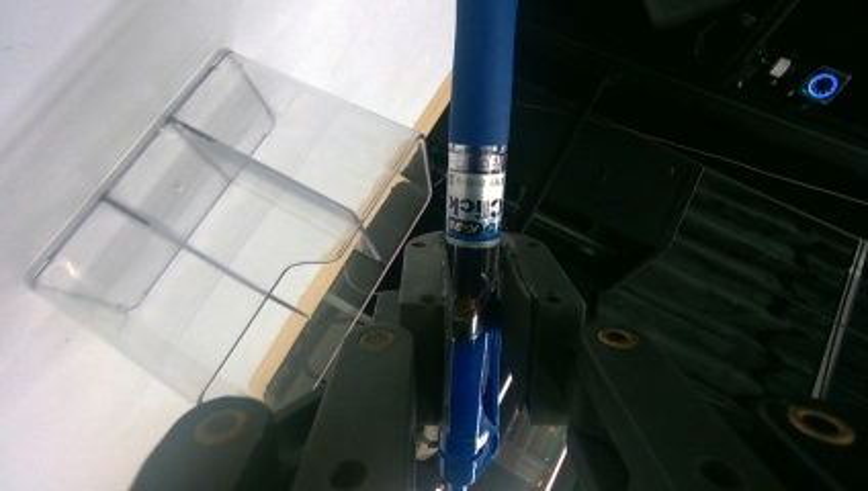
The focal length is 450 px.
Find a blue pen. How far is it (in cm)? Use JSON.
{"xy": [480, 109], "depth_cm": 8.6}
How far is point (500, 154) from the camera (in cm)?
9.0
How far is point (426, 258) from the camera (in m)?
0.093
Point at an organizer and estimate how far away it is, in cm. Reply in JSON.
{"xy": [211, 242], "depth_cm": 16.5}
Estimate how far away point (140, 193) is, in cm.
17.5
